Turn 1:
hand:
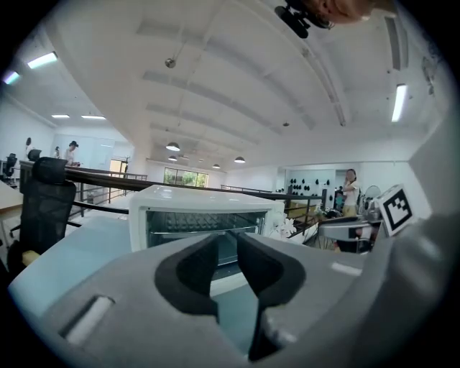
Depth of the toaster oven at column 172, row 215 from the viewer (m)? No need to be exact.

0.4 metres

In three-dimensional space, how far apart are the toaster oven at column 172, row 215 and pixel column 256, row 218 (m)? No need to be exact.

0.3 metres

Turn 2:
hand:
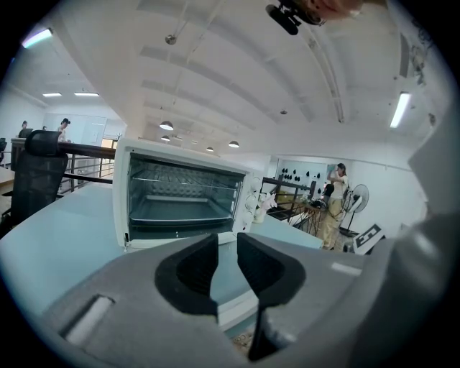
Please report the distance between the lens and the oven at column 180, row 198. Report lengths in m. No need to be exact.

0.5 metres

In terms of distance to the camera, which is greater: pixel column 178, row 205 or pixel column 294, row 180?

Pixel column 294, row 180

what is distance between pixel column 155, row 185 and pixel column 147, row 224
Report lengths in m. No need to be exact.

0.2 metres

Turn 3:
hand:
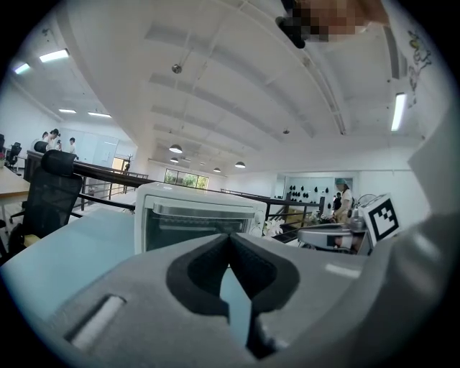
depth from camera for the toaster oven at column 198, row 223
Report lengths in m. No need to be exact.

0.5 metres

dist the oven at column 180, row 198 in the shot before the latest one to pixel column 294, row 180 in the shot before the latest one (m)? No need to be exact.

5.7 metres

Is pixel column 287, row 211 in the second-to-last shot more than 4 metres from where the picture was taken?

No

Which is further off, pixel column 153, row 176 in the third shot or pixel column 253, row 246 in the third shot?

Pixel column 153, row 176 in the third shot

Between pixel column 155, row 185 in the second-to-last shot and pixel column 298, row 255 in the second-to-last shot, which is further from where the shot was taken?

Pixel column 155, row 185 in the second-to-last shot

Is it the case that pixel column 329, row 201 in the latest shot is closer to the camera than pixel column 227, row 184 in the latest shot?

Yes

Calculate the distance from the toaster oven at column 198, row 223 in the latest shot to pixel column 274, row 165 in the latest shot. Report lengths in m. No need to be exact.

4.9 metres

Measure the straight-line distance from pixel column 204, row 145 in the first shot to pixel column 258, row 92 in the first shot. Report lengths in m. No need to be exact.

3.6 metres

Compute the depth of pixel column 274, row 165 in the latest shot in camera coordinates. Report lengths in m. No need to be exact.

4.7 metres

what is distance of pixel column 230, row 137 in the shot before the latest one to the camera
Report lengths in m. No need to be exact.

5.8 metres

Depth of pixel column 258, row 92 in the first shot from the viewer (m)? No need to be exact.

2.3 metres

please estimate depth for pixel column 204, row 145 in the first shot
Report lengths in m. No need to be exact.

5.2 metres

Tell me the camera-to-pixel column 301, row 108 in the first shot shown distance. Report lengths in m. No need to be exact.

2.5 metres

